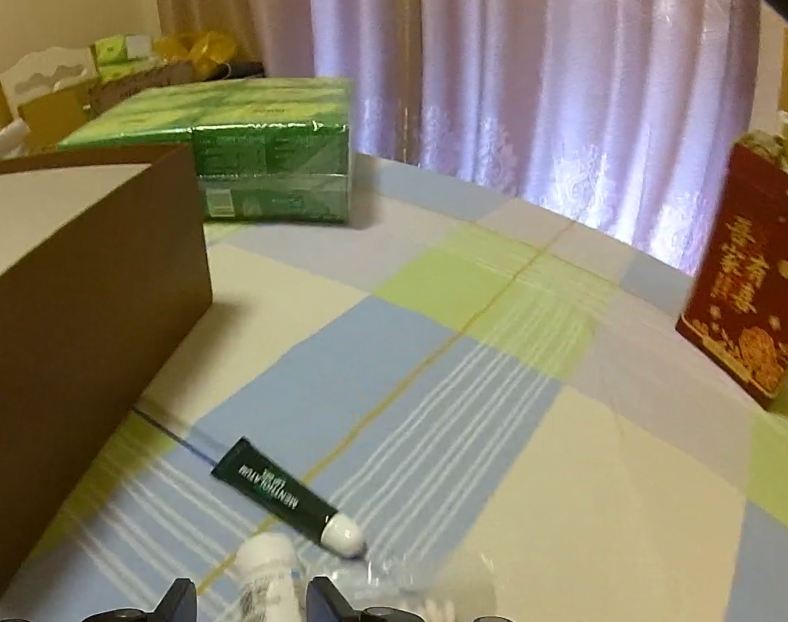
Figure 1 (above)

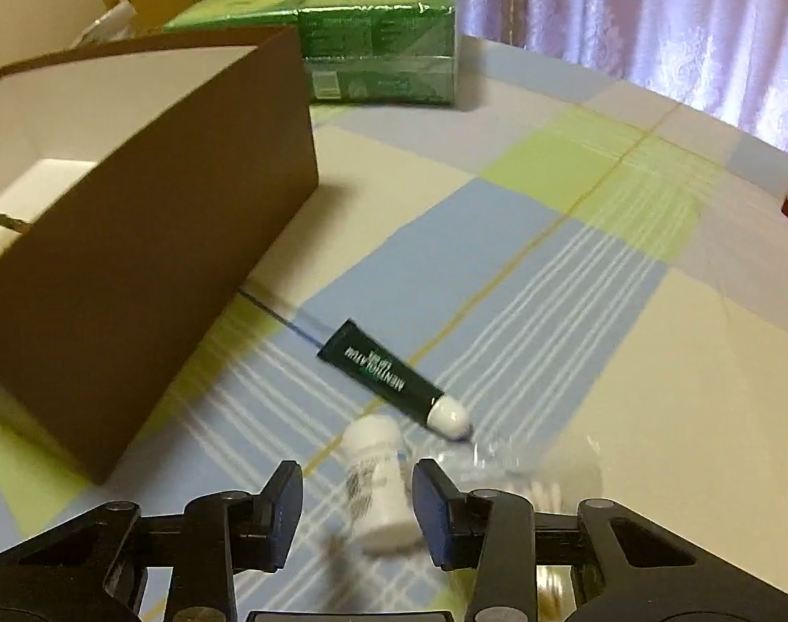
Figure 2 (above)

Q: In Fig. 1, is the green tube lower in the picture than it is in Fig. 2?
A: yes
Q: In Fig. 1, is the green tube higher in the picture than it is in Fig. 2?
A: no
